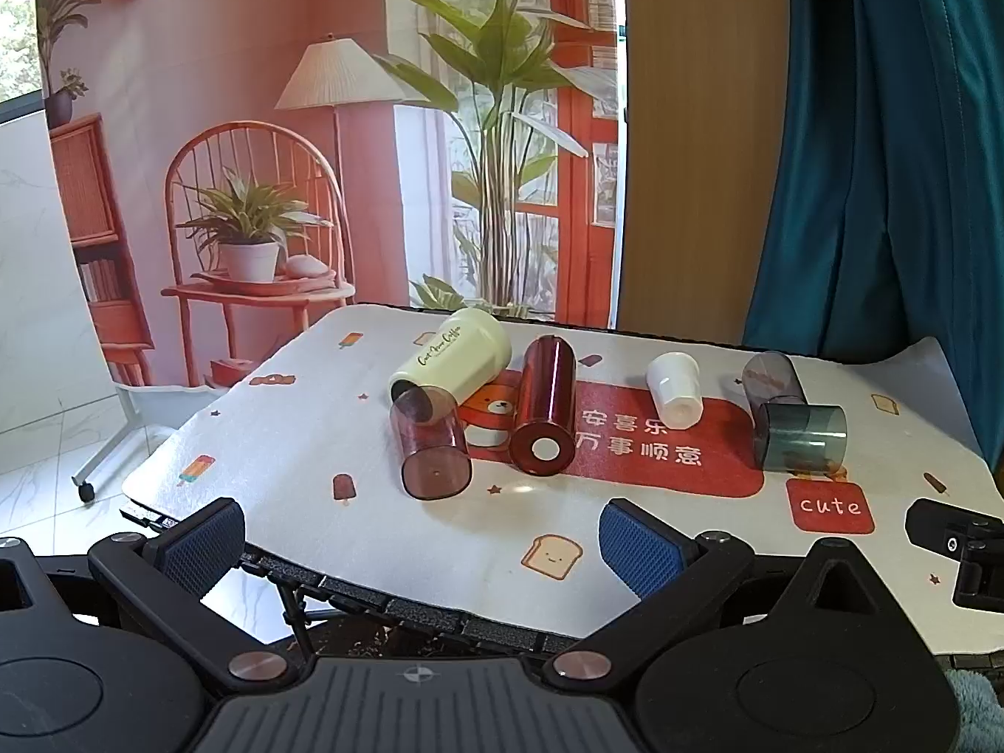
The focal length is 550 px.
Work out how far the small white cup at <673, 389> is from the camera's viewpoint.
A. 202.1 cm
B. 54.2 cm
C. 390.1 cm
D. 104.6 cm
B
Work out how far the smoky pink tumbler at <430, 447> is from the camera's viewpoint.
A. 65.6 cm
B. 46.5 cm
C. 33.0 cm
B
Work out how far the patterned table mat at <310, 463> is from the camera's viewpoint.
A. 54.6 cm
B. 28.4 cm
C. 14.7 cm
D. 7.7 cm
A
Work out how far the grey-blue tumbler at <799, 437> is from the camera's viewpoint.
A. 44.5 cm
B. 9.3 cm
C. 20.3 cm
A
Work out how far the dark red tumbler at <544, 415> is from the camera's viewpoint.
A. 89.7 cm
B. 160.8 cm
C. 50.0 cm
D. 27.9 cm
C
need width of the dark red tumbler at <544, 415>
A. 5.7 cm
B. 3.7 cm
A
